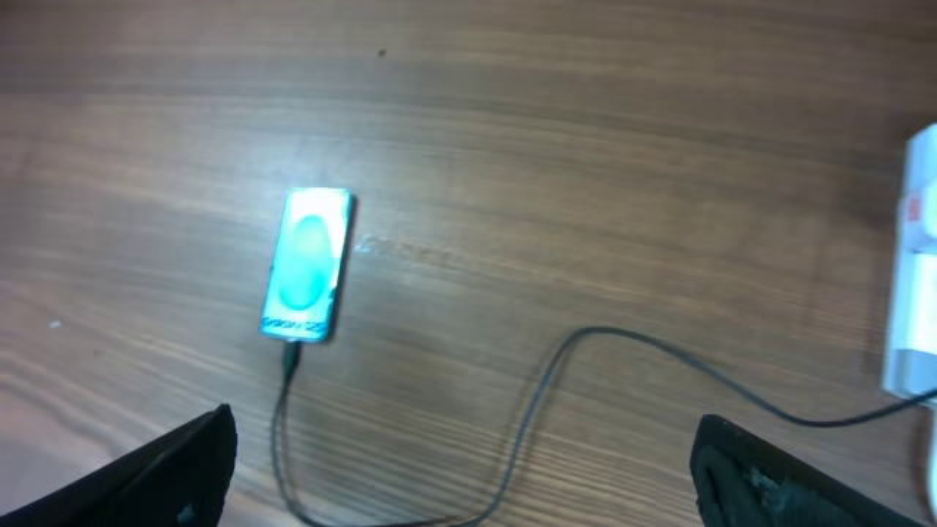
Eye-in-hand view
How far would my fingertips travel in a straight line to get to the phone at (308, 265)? Roughly 15.2 inches.
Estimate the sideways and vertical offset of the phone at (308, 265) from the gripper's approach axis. Left 5.9 inches / down 4.7 inches.
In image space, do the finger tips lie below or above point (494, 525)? Above.
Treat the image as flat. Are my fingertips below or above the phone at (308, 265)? Below.
